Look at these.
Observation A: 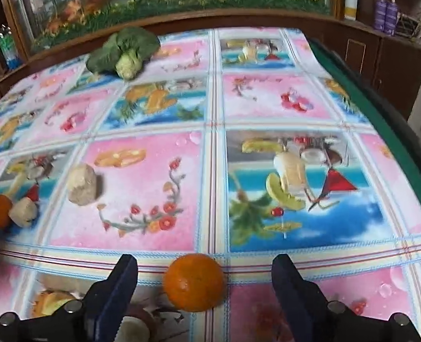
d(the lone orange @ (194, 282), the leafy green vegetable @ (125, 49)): 0.381 m
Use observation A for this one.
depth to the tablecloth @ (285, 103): 0.269 m
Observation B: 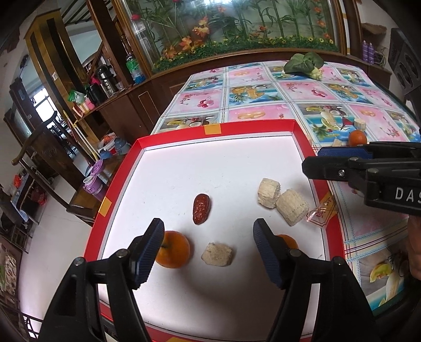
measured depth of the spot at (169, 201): 0.191 m
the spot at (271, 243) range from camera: 0.083 m
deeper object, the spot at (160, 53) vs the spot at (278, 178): the spot at (160, 53)
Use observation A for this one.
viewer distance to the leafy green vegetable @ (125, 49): 0.353 m
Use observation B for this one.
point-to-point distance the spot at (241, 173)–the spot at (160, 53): 1.464 m
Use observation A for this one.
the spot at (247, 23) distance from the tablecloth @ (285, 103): 1.009 m
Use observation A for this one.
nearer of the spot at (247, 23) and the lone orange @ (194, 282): the lone orange @ (194, 282)
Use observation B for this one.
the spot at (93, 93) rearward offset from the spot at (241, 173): 0.917 m
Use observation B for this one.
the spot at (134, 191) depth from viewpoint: 0.218 m
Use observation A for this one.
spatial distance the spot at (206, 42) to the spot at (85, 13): 1.062 m
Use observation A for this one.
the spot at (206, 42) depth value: 0.429 m
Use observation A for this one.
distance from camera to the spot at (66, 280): 0.131 m
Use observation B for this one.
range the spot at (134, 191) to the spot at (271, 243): 0.198 m
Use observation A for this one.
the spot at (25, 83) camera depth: 0.483 m
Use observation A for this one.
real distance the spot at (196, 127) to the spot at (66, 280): 0.180 m
